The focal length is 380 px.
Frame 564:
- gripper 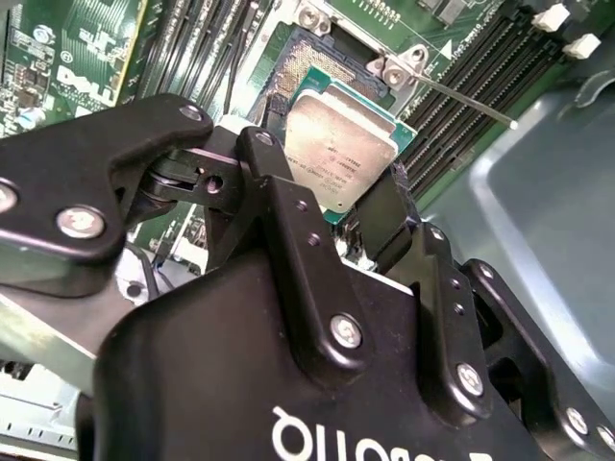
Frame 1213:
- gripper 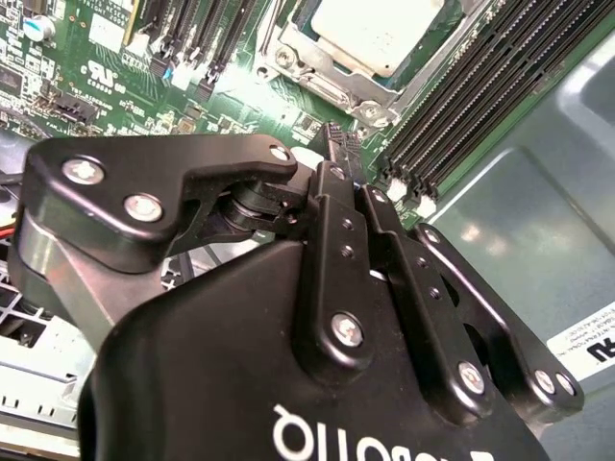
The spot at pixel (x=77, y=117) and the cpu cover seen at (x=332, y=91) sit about 5.0 inches from each other.
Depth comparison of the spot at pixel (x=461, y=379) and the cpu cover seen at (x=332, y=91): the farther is the cpu cover seen at (x=332, y=91).
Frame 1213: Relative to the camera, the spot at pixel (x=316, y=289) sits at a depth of 3.0 inches.
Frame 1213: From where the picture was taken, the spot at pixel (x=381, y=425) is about 2.5 inches away.
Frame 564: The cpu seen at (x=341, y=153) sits 5.8 inches from the camera.
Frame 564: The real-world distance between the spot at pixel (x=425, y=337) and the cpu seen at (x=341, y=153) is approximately 3.2 inches.
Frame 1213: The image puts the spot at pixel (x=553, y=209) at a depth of 6.0 inches.
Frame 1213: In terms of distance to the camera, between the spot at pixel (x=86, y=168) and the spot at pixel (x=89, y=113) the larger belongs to the spot at pixel (x=89, y=113).
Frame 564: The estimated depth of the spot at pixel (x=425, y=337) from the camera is 3.3 inches.
